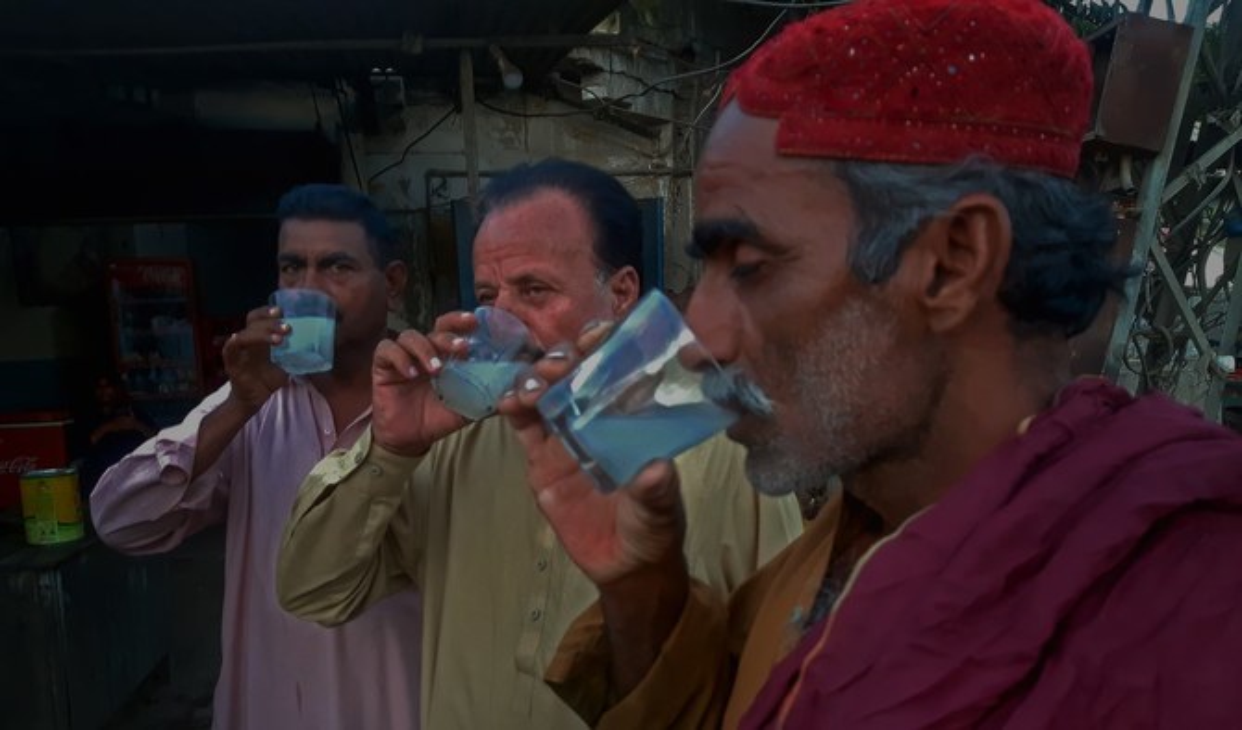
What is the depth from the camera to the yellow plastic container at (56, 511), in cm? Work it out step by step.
Edge pixels: (50, 468), (50, 545)
Actual size across the view: about 27.6 cm
Apparent size = 545 - 468 = 77 px
Focal length: about 920 px
Depth = focal length * actual size / apparent size = 920 * 27.6 / 77 = 329.8 cm
